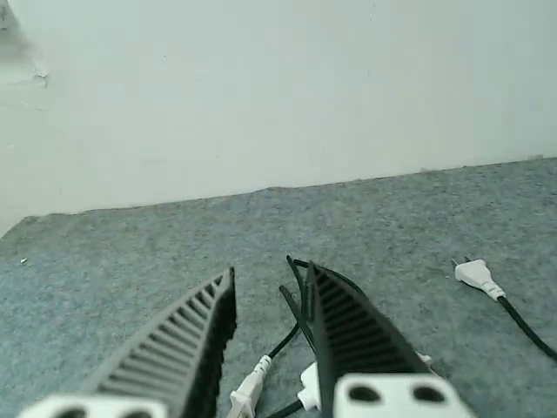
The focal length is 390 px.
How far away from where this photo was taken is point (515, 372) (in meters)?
0.242

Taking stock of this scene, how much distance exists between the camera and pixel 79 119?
1.562 feet

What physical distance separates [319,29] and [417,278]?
258mm

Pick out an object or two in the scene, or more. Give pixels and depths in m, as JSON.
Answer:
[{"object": "plug", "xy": [246, 394], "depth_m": 0.250}, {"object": "white wall", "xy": [278, 86], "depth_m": 0.434}]

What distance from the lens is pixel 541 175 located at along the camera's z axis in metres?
0.407

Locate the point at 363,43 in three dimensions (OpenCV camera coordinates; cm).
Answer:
(8.6, -16.9, 40.0)

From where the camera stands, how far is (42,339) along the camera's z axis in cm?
35.2

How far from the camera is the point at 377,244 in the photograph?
1.219 feet

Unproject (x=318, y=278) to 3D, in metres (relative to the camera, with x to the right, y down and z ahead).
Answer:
(0.013, 0.022, 0.127)

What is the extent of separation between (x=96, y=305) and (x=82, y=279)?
0.054m

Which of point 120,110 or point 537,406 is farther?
point 120,110

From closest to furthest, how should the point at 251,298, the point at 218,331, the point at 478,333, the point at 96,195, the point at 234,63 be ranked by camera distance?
1. the point at 218,331
2. the point at 478,333
3. the point at 251,298
4. the point at 234,63
5. the point at 96,195

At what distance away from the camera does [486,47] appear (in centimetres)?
39.0

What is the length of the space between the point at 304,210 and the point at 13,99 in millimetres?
368

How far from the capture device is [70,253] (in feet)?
1.523

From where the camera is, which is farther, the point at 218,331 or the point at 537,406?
the point at 537,406

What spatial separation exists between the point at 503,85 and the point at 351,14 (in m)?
0.176

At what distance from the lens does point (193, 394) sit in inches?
3.08
